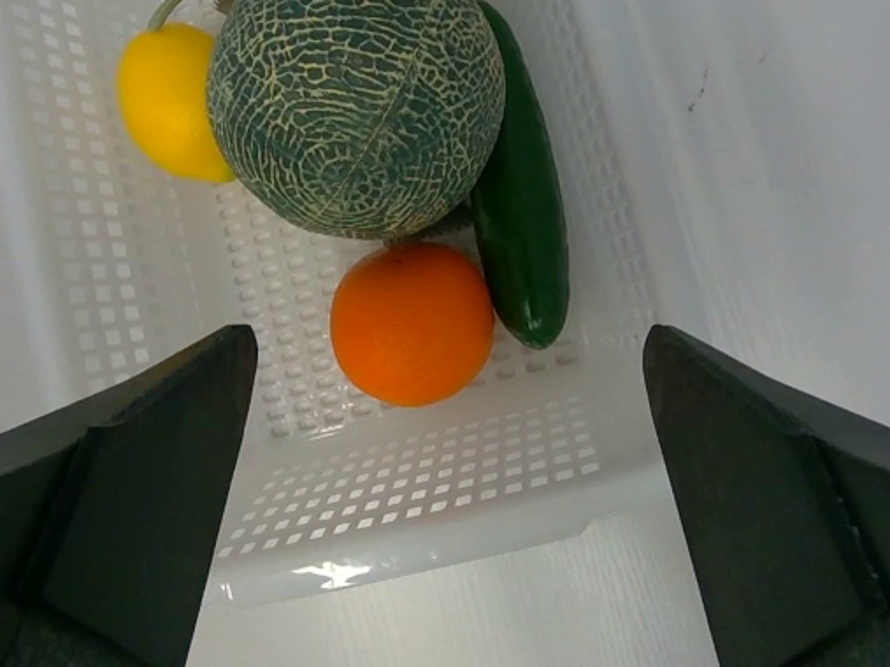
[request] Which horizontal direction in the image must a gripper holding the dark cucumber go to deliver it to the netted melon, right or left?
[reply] Left
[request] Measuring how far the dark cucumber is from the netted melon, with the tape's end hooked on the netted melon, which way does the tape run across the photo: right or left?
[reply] Right
